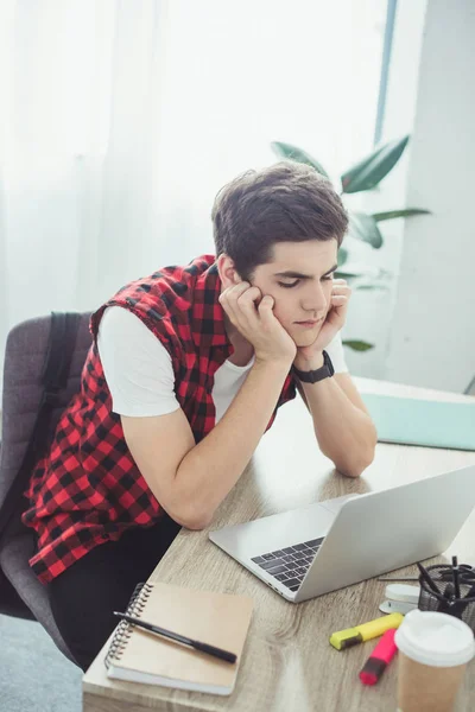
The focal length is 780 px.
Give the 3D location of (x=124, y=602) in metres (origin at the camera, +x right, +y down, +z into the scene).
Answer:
(-0.17, 0.38, 1.19)

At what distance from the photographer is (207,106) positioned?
2.49 meters

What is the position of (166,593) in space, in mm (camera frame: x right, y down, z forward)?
(-81, 271, 888)

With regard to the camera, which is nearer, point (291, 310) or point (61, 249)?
point (291, 310)

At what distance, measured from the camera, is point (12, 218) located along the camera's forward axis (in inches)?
95.3

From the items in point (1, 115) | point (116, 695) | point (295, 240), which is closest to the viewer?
point (116, 695)

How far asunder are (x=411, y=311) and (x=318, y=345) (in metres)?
1.36

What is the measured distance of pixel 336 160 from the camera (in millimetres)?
2580

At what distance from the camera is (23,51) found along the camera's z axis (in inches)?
91.0

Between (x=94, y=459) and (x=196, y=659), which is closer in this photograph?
(x=196, y=659)

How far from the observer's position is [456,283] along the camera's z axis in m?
2.59

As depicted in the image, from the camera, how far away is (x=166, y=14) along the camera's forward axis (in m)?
2.38

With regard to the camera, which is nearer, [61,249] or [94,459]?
[94,459]

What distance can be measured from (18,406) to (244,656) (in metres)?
0.74

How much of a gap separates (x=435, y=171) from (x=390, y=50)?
0.46 meters

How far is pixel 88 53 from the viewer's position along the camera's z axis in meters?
2.38

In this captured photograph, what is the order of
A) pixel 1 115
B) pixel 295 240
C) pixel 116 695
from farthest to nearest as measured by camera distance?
pixel 1 115 > pixel 295 240 > pixel 116 695

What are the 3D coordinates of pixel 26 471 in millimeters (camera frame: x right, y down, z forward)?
(-384, 211, 1417)

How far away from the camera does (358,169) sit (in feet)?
7.81

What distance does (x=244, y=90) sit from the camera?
2486mm

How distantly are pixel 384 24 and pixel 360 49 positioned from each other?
14cm

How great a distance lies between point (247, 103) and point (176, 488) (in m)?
1.72

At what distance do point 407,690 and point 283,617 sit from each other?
215mm
